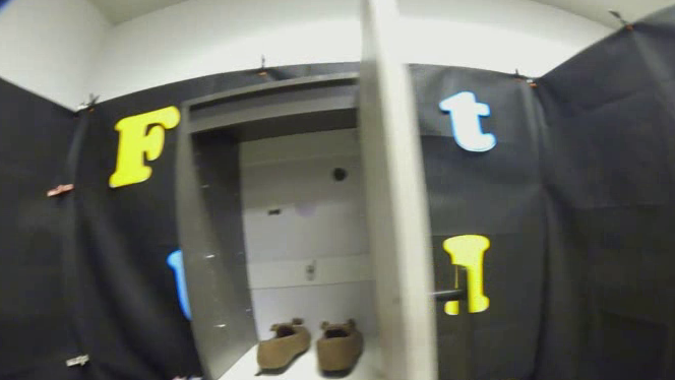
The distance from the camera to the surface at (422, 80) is 1.12 m.
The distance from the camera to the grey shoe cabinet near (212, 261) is 0.65 m.
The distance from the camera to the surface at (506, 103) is 1.07 m.
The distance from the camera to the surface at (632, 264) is 0.59 m.
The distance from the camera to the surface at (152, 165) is 1.05 m.
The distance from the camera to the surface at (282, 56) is 1.18 m.
